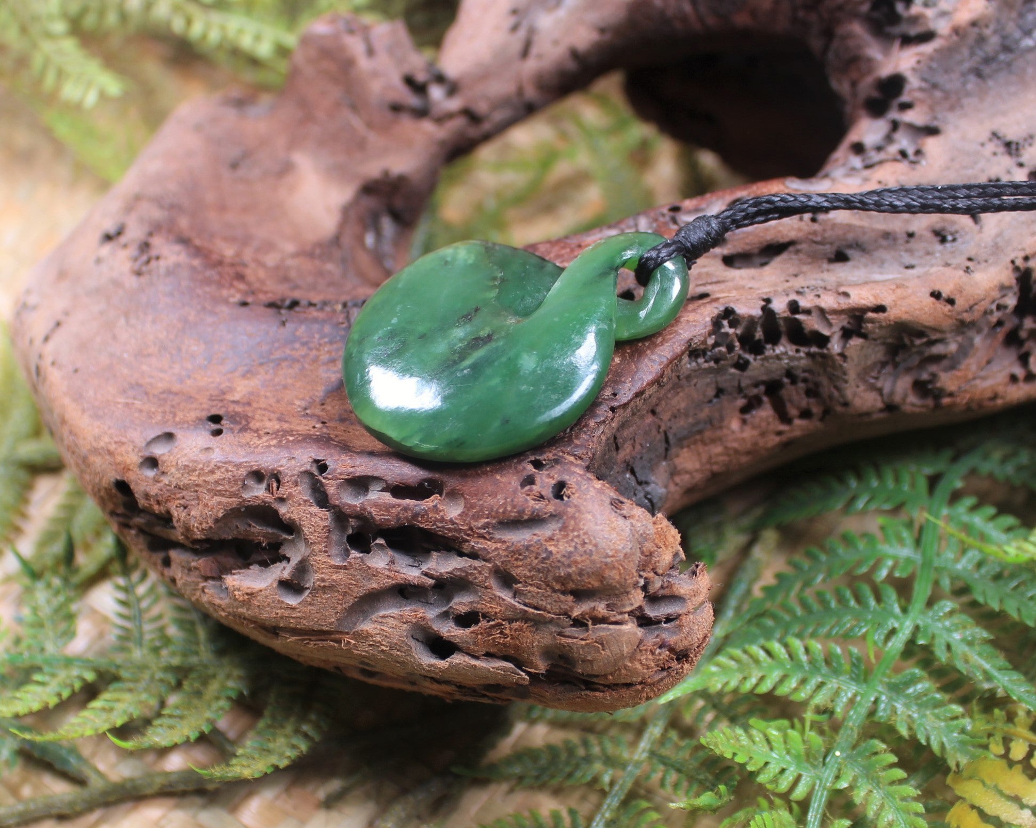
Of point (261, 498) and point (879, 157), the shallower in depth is point (261, 498).
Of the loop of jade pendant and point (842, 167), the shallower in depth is the loop of jade pendant.
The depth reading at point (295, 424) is 17.5 cm.
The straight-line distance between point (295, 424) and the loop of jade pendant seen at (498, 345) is 2.9 cm.
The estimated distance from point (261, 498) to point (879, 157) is 10.0 cm.
